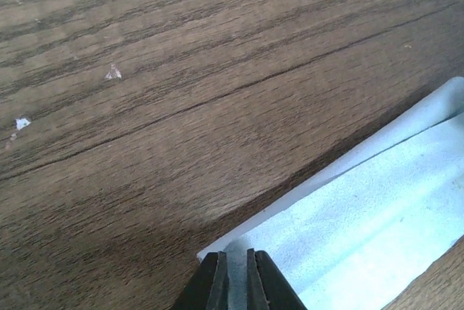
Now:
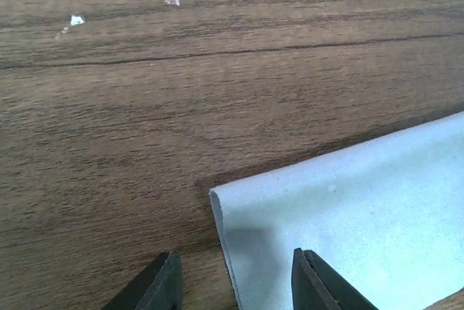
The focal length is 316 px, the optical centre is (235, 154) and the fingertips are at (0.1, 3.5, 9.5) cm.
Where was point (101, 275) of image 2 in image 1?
out of view
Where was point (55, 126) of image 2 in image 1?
[31, 236]
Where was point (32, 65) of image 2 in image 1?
out of view
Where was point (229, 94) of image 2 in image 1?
[192, 153]
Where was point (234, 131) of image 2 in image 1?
[206, 188]
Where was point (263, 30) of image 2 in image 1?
[210, 78]
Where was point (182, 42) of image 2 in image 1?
[134, 114]
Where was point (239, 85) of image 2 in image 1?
[200, 141]
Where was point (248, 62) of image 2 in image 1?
[203, 115]
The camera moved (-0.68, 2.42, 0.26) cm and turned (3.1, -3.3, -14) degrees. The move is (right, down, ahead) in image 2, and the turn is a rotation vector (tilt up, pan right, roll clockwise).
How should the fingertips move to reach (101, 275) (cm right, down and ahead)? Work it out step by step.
Same point in image 1: out of view, so can't triangulate
Estimated depth ≈ 9.3 cm
Right of the camera = (x − centre x) × depth ÷ focal length = (101 − 235) × 9.3 ÷ 316 = -3.9 cm
Down from the camera = (y − centre y) × depth ÷ focal length = (275 − 154) × 9.3 ÷ 316 = 3.6 cm
From the fingertips = (right, down, depth) − fingertips = (-3.9, 3.6, 9.3) − (0.1, 3.5, 9.5) = (-4.0, 0.1, -0.2) cm
Between the fingers? maybe
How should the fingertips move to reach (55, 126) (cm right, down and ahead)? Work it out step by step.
Same point in image 1: (31, 236)
Lens distortion: small
Corrected for the turn = (31, 236) rotated by (-3.1, 3.3, 14) degrees = (38, 202)
Parallax in y = 202 − 126 = 76 px
Pixels from centre = 202 − 154 = 48 px
Depth = (focal length × move down − pixels from centre × move ahead) ÷ parallax = (316 × 2.42 − 48 × 0.26) ÷ 76 = (764.72 − 12.48) ÷ 76 = 752.24 ÷ 76 = 9.9 cm
Right of the camera = (x − centre x) × depth ÷ focal length = (55 − 235) × 9.9 ÷ 316 = -5.6 cm
Down from the camera = (y − centre y) × depth ÷ focal length = (126 − 154) × 9.9 ÷ 316 = -0.9 cm
From the fingertips = (right, down, depth) − fingertips = (-5.6, -0.9, 9.9) − (0.1, 3.5, 9.5) = (-5.7, -4.4, 0.4) cm
Between the fingers? no
